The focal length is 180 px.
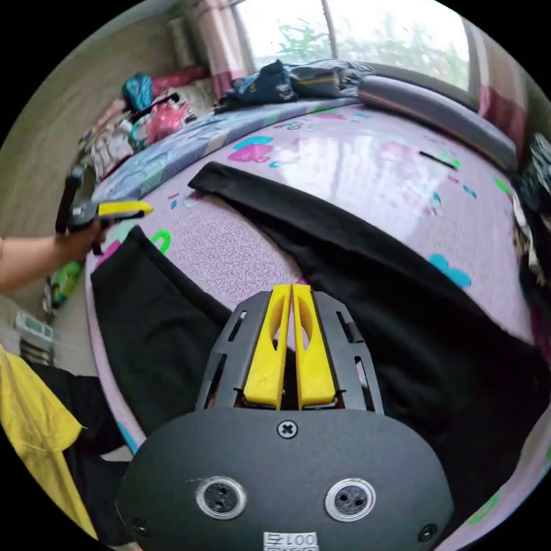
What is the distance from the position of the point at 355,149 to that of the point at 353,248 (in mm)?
393

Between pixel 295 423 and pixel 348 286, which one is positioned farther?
pixel 348 286

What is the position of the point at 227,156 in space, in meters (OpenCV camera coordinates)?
(-0.161, -0.391, 0.520)

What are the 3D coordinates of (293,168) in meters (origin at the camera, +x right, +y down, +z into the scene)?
(0.040, -0.257, 0.396)

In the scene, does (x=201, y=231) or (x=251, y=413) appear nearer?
(x=251, y=413)

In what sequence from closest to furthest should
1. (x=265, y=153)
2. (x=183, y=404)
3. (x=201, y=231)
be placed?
1. (x=183, y=404)
2. (x=201, y=231)
3. (x=265, y=153)

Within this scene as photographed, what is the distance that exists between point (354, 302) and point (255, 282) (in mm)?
133

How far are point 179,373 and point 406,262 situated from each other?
0.34 meters

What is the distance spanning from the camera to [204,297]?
250mm

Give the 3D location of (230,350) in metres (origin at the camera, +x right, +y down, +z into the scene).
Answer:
(-0.020, 0.032, 0.073)

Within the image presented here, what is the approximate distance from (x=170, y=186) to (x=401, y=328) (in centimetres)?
68.1

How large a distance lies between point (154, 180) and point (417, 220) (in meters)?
0.75

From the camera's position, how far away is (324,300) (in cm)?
9.9

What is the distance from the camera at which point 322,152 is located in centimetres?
42.8

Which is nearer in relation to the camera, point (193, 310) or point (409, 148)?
point (193, 310)

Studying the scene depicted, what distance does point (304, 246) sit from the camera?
0.26 m

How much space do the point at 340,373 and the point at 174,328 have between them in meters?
0.25

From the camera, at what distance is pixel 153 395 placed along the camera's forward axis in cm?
18.5

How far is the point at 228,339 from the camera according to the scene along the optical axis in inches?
3.10

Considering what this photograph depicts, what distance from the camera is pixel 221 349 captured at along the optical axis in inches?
2.89

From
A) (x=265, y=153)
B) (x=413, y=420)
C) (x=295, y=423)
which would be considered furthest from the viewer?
(x=265, y=153)

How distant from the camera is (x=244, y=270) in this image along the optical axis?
26.6cm

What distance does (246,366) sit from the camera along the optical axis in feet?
0.22
